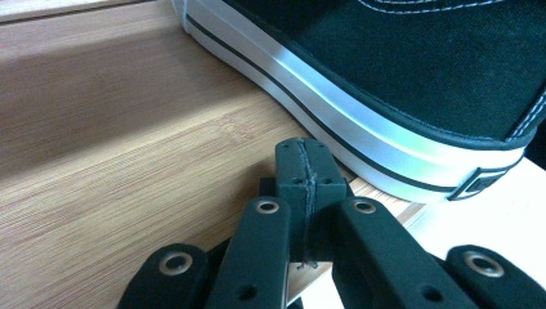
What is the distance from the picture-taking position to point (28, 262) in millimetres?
86

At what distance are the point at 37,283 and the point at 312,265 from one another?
0.083 m

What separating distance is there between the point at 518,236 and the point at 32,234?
42.5 cm

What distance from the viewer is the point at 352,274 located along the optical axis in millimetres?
68

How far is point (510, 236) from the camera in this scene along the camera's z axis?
31.3cm

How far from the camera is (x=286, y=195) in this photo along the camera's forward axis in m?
0.079

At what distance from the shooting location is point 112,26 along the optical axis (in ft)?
0.575

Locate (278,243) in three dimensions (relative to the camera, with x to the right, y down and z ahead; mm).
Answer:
(1, 19, 60)

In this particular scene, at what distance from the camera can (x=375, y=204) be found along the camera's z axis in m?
0.074

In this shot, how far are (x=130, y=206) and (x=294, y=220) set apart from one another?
0.064m

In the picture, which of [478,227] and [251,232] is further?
[478,227]

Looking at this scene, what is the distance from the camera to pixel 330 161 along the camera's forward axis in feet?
0.303

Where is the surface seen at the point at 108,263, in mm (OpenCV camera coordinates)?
(-54, 36, 91)

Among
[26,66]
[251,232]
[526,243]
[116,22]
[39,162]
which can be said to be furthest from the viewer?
[526,243]

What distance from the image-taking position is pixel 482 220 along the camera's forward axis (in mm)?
323

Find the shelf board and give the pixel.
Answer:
[116, 142]

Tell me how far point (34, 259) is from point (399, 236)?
0.358ft

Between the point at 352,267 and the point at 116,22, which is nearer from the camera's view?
the point at 352,267
